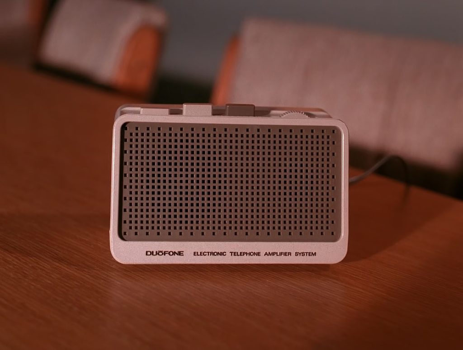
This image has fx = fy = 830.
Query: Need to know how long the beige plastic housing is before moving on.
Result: 14.3 cm
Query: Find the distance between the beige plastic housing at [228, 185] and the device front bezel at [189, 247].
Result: 4.5 cm
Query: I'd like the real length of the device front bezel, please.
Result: 14.4 cm
